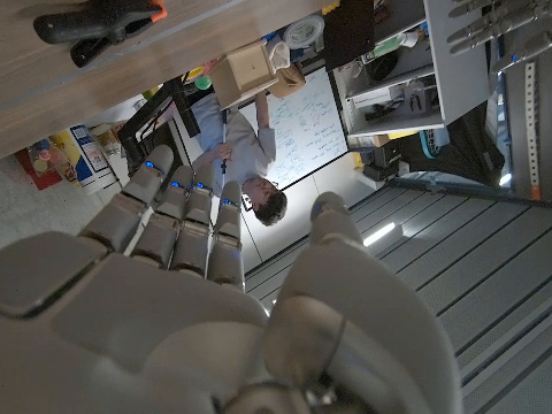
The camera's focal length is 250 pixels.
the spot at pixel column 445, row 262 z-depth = 201 centimeters.
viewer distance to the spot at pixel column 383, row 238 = 233 centimeters.
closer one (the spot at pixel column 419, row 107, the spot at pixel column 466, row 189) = The spot at pixel column 419, row 107.
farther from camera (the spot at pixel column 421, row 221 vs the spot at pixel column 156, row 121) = The spot at pixel column 421, row 221.
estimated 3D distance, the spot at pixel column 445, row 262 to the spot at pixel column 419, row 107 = 112 centimeters.
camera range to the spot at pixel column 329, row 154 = 259 centimeters.
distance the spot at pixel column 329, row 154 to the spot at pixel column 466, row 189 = 124 centimeters.
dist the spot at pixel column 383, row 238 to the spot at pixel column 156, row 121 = 207 centimeters.
